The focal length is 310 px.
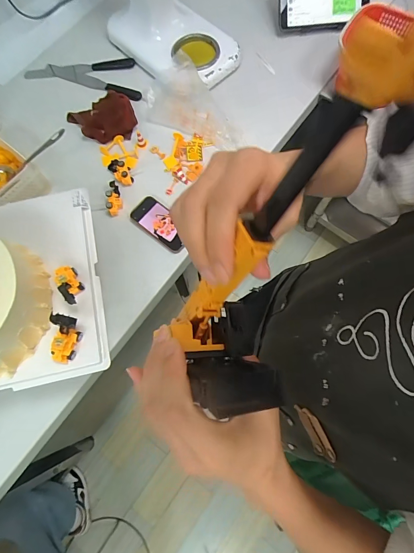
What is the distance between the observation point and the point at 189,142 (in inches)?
30.93

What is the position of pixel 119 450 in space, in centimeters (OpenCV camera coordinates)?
(-36.5, 72.8, 131.0)

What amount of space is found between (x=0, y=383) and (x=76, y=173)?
503 mm

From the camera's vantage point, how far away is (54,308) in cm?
52.6

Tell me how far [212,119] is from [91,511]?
4.704 feet

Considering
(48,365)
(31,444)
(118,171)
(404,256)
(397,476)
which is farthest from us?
(118,171)

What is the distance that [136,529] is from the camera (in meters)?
1.196

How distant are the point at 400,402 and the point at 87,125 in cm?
85.2

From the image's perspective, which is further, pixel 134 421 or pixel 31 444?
pixel 134 421

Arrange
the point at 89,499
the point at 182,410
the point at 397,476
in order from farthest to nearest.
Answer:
1. the point at 89,499
2. the point at 397,476
3. the point at 182,410

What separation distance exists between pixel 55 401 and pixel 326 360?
57.2 centimetres

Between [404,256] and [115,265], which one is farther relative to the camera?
[115,265]

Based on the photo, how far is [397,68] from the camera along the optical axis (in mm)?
103

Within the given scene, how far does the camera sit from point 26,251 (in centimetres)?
53.7

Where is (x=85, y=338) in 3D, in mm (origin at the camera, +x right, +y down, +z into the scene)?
(-201, 104, 519)

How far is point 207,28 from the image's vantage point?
0.875 m

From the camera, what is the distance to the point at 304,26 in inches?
34.38

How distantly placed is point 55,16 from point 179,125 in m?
0.558

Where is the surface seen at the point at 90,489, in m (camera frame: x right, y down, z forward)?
(-0.457, 0.835, 1.228)

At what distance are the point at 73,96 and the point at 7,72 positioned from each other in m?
0.321

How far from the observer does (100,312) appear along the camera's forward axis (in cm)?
54.9

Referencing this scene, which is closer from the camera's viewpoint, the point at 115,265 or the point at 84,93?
the point at 115,265

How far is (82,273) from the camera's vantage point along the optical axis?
55.8 centimetres
